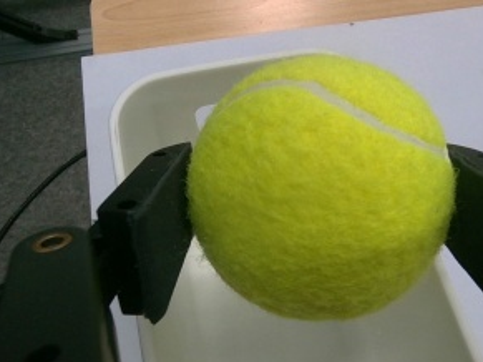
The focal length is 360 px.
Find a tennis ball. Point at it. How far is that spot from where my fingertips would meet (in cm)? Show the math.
Where the fingertips would meet: at (307, 183), depth ≈ 10.8 cm
Tennis ball: at (319, 185), depth ≈ 7.6 cm
Forward = object depth - fingertip depth = 7.6 - 10.8 = -3.2 cm
Right of the fingertips ≈ 0.1 cm
Down from the fingertips ≈ 0.2 cm
Total distance = √(forward² + right² + down²) = √((-3.2)² + 0.1² + 0.2²) = 3.2 cm
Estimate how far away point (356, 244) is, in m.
0.078
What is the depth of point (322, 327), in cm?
19.6
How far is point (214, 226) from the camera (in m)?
0.088
